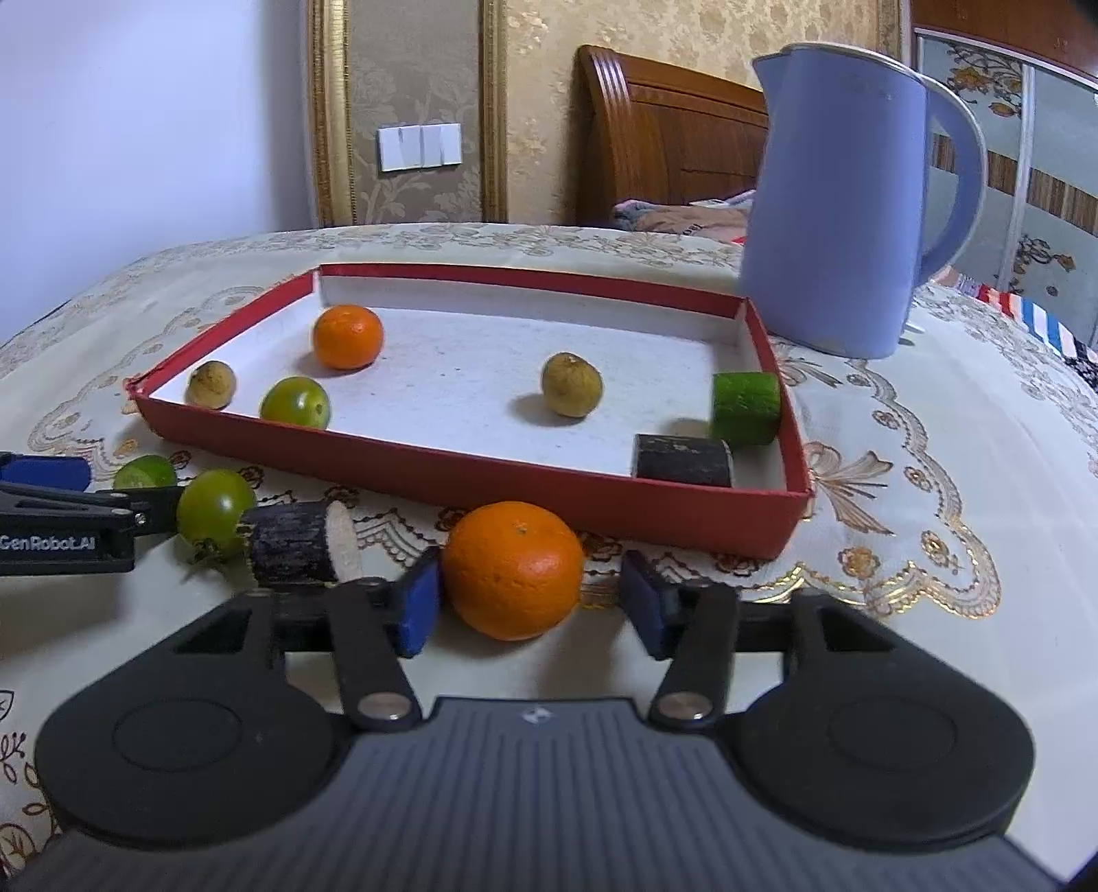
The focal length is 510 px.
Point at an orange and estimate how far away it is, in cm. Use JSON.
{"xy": [511, 567], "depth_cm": 12.1}
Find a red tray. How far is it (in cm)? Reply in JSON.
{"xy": [480, 473], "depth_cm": 17.5}
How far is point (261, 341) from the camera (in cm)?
31.2
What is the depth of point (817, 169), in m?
0.28
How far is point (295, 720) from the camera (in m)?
0.05
